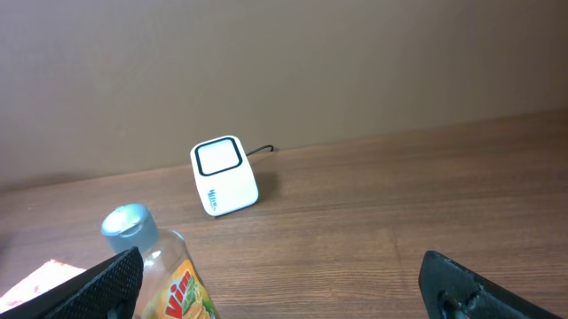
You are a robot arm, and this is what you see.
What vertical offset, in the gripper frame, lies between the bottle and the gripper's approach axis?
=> Down 4.1in.
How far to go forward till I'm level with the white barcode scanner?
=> 12.5in.
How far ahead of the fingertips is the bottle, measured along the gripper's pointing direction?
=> 2.9in.
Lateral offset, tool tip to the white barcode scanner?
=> Left 3.4in.
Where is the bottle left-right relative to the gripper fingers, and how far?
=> Left 3.1in.
